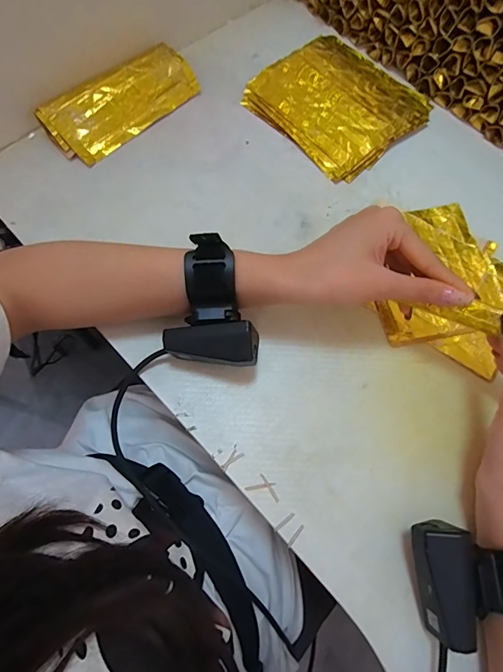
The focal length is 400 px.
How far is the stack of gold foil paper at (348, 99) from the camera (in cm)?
42.9
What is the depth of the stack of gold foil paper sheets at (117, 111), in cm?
40.1
